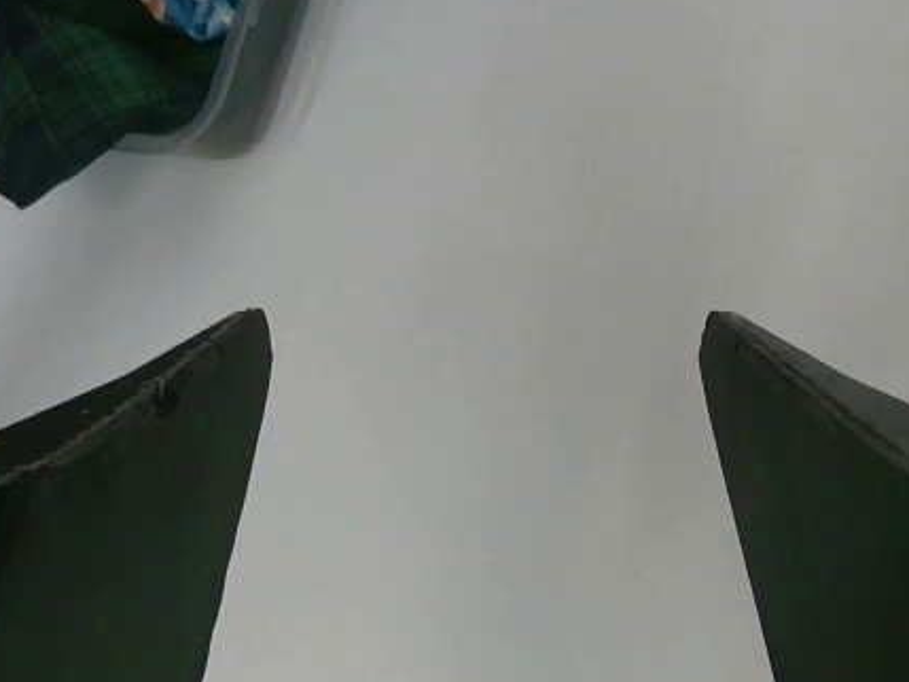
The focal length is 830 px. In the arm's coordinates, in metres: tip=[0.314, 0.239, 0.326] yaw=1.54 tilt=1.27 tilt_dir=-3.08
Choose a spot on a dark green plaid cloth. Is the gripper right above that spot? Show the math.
Dark green plaid cloth: pixel (22, 90)
Where the gripper would land: (675, 470)
Error right in the picture ≈ -0.311 m
Error up in the picture ≈ 0.195 m
Picture right, in the arm's axes = (cos(yaw), sin(yaw)) = (cos(1.54), sin(1.54)) = (0.031, 1.000)
Picture up, in the arm's axes = (-sin(yaw), cos(yaw)) = (-1.000, 0.031)
Move = error right × picture right + error up × picture up = -0.311 × (0.031, 1.000) + 0.195 × (-1.000, 0.031) = (-0.205, -0.305) m
Goal = tip + move = (0.314, 0.239) + (-0.205, -0.305) = (0.109, -0.066) m
Distance to move = √((-0.205)² + (-0.305)²) = 0.367 m
Lined up (within 0.02 m)? 0.367 ≥ 0.02, so no
